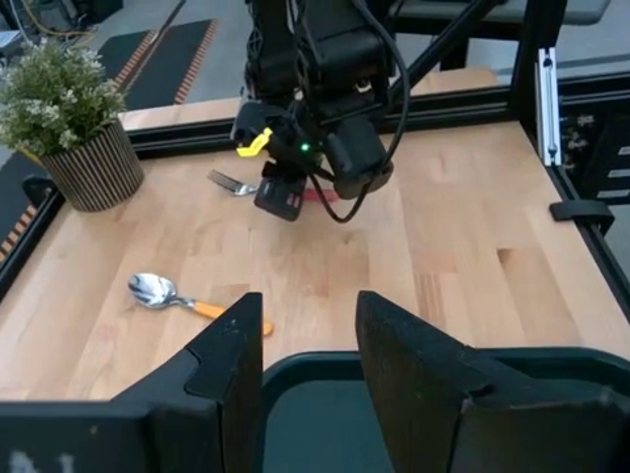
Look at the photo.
**Question:** What distance lies between the spoon and the tips of the gripper? Roughly is fine. Don't use digits.
**Answer:** Forty-three centimetres

